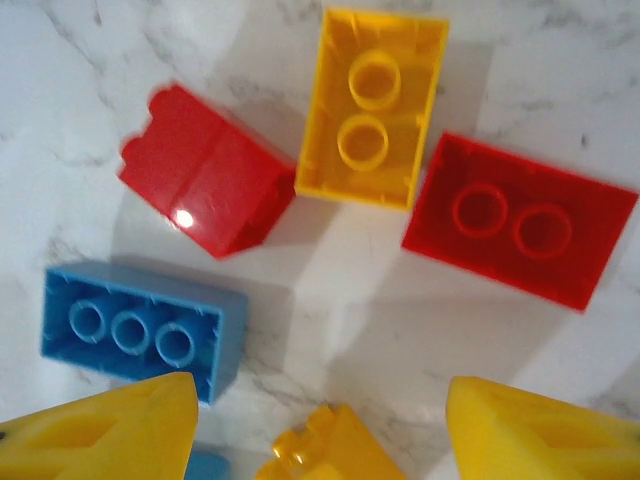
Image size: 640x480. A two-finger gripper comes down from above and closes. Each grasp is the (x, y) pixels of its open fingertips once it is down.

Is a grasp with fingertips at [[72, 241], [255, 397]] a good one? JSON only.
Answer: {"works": true}

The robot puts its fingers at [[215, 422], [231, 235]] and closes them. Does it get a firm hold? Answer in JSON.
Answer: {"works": false, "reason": "blocked"}

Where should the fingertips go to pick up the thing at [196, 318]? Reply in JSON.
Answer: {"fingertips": [[153, 389], [168, 243]]}

